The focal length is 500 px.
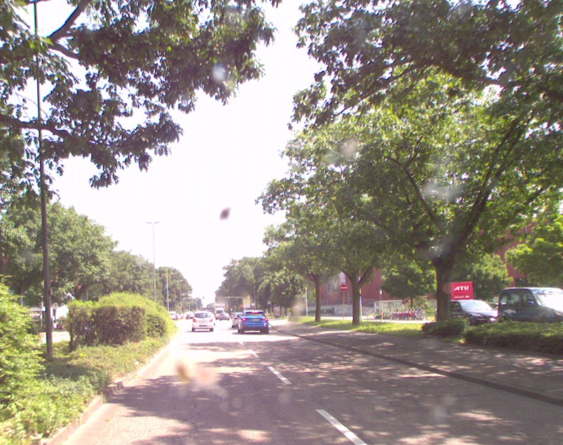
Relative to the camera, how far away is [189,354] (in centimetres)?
1667

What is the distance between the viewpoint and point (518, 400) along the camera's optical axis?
8343 mm

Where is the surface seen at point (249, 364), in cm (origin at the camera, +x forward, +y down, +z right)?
(1349, 388, -94)

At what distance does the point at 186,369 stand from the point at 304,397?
4.87 metres

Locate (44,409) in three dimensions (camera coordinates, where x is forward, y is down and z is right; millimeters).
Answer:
(5118, 2088, -2729)

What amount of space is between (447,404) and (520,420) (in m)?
1.19

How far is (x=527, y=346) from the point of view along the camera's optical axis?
14266 mm

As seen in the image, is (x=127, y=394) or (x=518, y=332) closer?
(x=127, y=394)

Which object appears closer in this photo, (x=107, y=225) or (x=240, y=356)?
(x=240, y=356)

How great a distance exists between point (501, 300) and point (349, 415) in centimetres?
1763

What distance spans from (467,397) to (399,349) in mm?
7982

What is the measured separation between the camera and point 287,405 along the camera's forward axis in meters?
7.66

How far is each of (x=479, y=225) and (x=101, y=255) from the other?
48297 millimetres

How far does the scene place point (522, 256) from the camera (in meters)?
32.9

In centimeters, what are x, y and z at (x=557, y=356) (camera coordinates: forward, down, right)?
(1264, 318, 632)

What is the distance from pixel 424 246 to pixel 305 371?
11.0 metres

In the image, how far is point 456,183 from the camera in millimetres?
17694

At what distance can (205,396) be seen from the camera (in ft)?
27.3

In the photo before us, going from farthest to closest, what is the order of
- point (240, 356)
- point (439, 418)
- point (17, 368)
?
point (240, 356) > point (439, 418) > point (17, 368)

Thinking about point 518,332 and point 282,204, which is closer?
point 518,332

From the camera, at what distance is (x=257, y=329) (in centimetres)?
3110

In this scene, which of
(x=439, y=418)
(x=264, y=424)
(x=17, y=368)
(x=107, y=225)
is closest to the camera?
(x=17, y=368)

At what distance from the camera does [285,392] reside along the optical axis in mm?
8892
